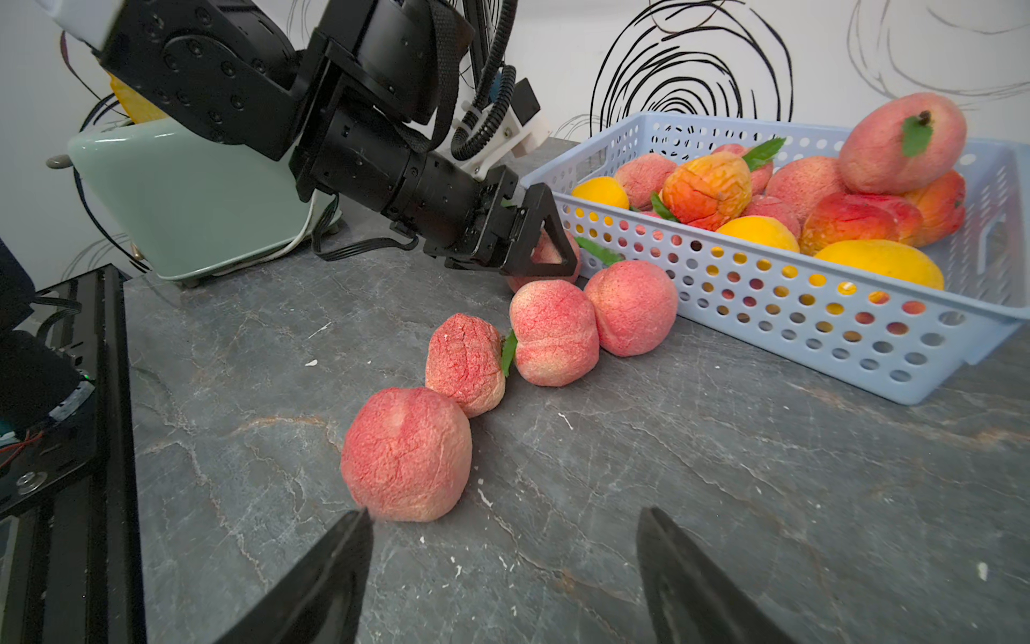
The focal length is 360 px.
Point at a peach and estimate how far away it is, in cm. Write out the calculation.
Pixel: (405, 463)
Edges: (342, 452), (471, 456)
Size in the image = sqrt((471 - 342)^2 + (456 - 452)^2) = 129 px
Actual size: about 6.9 cm
Depth = focal length * actual size / size in the image = 360 * 6.9 / 129 = 19.3 cm
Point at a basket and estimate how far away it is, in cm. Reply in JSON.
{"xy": [885, 334], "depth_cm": 21.5}
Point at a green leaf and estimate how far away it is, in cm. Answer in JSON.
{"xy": [759, 155], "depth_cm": 36.5}
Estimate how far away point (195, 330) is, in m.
0.39
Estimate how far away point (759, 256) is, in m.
0.24
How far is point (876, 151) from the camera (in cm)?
27.8
